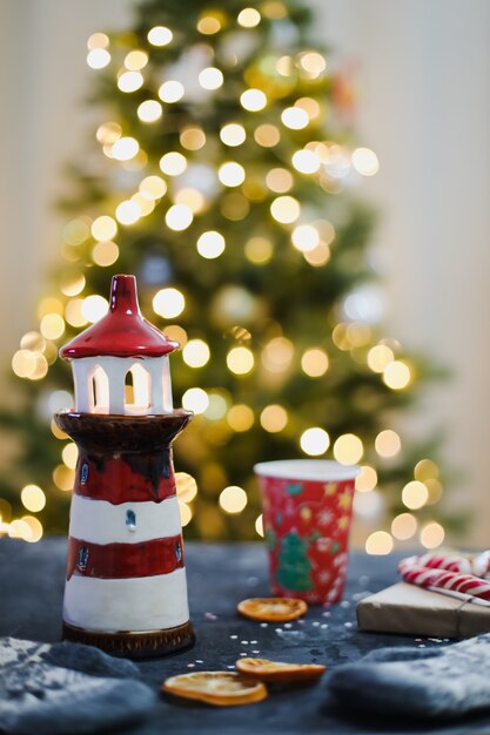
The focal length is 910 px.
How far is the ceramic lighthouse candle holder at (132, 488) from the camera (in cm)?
70.1
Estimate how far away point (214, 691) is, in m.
0.590
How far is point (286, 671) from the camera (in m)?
0.615
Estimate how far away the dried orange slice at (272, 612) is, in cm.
82.9
